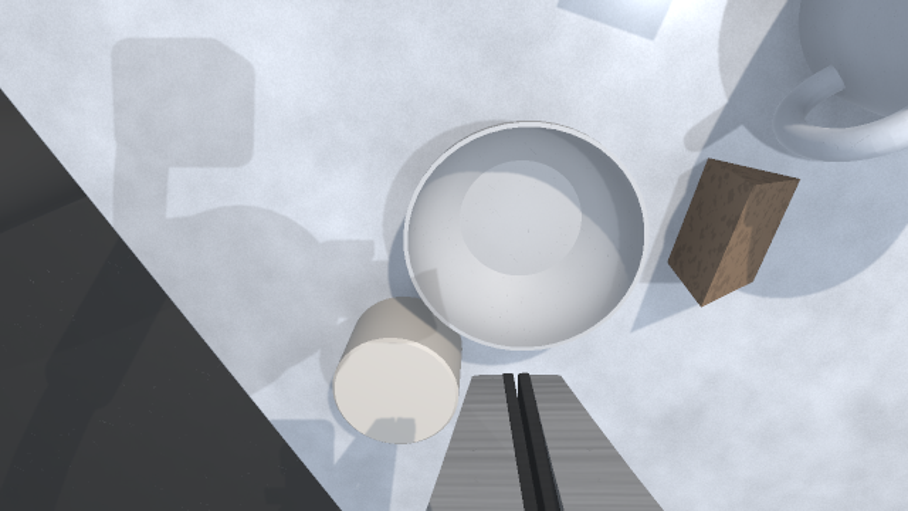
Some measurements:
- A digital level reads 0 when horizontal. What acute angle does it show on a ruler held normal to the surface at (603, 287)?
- 25 deg
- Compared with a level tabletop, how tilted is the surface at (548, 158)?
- 35 deg
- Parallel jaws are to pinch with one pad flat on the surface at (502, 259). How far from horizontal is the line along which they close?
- 90 deg
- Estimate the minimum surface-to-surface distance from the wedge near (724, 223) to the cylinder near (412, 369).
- 102 millimeters
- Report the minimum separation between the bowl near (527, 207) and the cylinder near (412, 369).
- 12 millimeters
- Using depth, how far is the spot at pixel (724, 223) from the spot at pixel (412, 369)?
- 136 millimeters
